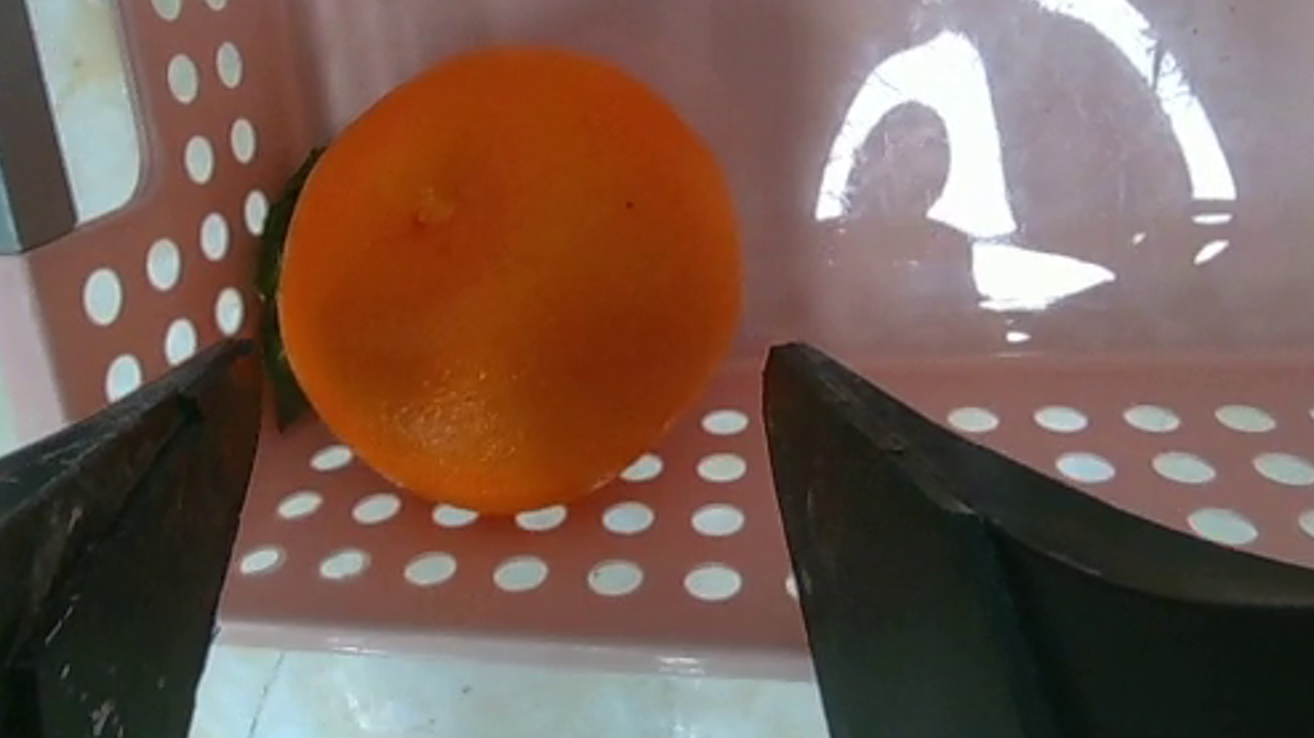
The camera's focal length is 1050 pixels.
[request] is the orange fruit seen at <507, 297> over 1.2 inches wide
[reply] Yes
[request] how far away is the orange fruit seen at <507, 297> from the pink basket seen at <1024, 49>
Tell me briefly.
[reply] roughly 4.2 inches
[request] How far away does the orange fruit seen at <507, 297> sit from the point where this was shot? Answer in a sentence.
[reply] The depth is 5.9 inches.
